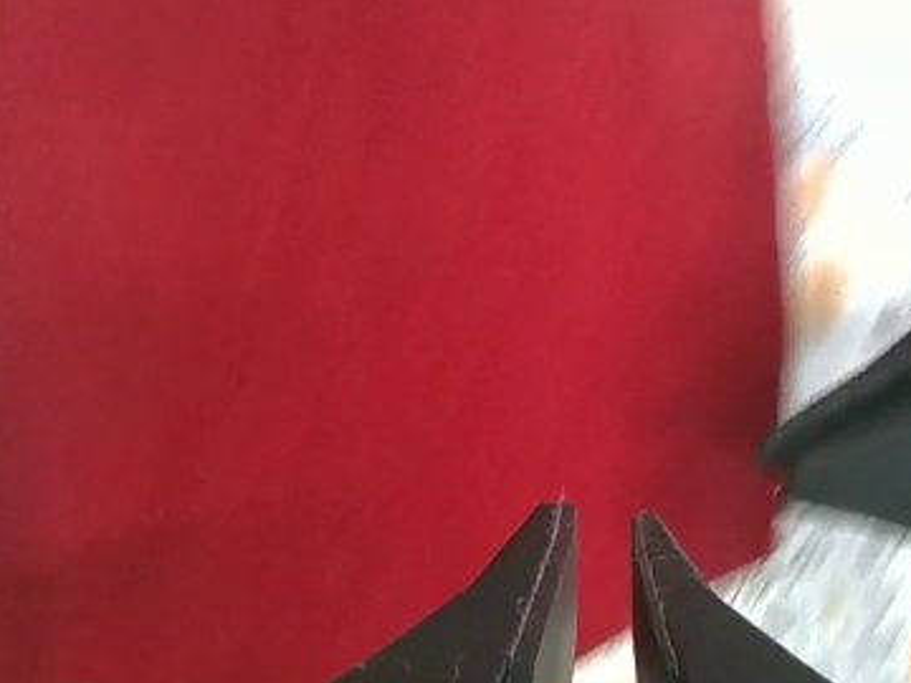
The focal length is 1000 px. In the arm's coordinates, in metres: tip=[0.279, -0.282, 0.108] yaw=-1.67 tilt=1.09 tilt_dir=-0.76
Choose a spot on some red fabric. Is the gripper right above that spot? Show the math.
Red fabric: pixel (302, 147)
Spot straight below the gripper: (295, 473)
Offset right in the picture ≈ 0.002 m
Offset up in the picture ≈ 0.064 m
Picture right, in the arm's axes = (cos(yaw), sin(yaw)) = (cos(-1.67), sin(-1.67)) = (-0.099, -0.995)
Picture up, in the arm's axes = (-sin(yaw), cos(yaw)) = (0.995, -0.099)
Move = offset right · picture right + offset up · picture up = 0.002 · (-0.099, -0.995) + 0.064 · (0.995, -0.099) = (0.063, -0.008) m
Goal = tip + move = (0.279, -0.282) + (0.063, -0.008) = (0.342, -0.290) m
Length of the move = √(0.063² + (-0.008)²) = 0.064 m
Lined up (within 0.02 m)? 0.064 ≥ 0.02, so no
